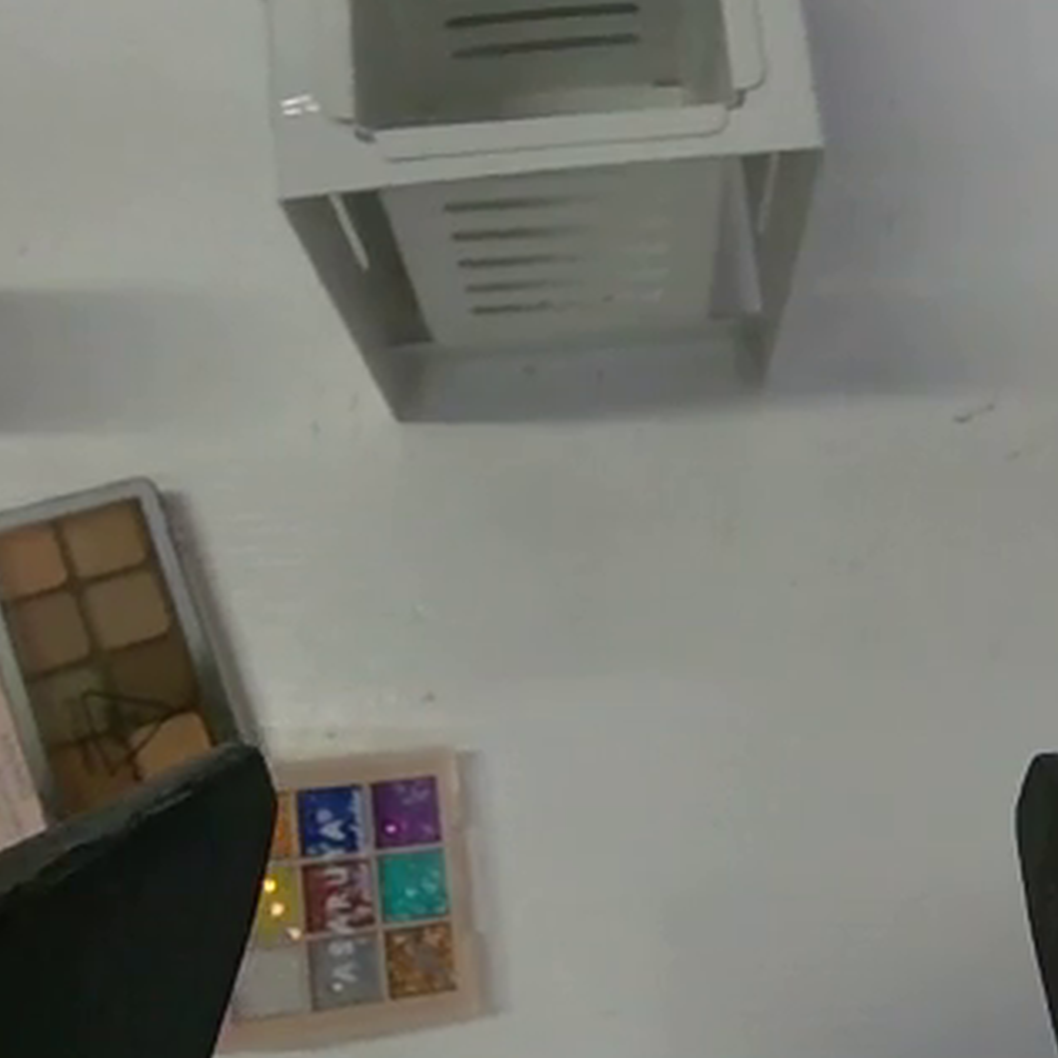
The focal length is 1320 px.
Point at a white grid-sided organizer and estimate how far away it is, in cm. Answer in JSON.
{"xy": [550, 132], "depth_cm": 25.5}
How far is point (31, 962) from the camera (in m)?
0.099
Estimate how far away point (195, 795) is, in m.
0.131
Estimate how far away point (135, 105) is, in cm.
39.2
